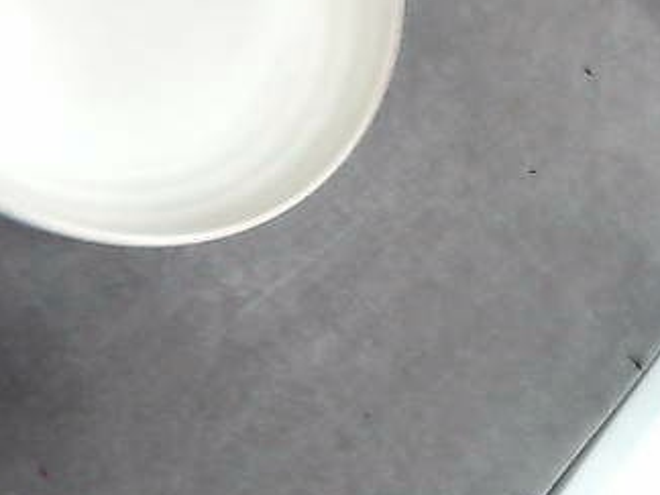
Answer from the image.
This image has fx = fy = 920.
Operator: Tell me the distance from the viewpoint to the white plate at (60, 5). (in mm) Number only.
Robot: 335
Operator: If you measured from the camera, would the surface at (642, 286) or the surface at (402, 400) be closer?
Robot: surface at (402, 400)
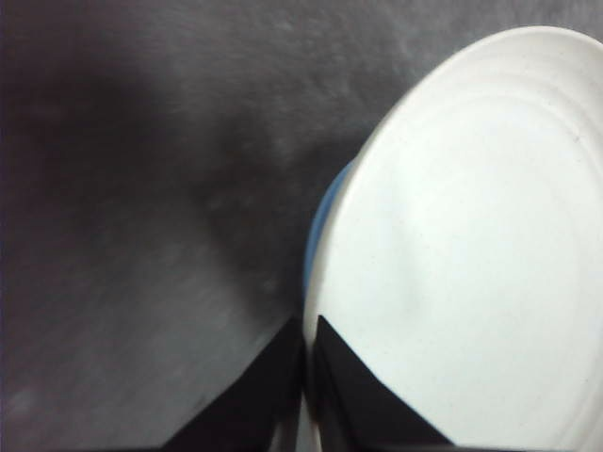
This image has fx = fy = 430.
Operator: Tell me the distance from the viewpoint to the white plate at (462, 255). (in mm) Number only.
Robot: 161
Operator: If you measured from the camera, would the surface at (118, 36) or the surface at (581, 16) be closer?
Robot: surface at (118, 36)
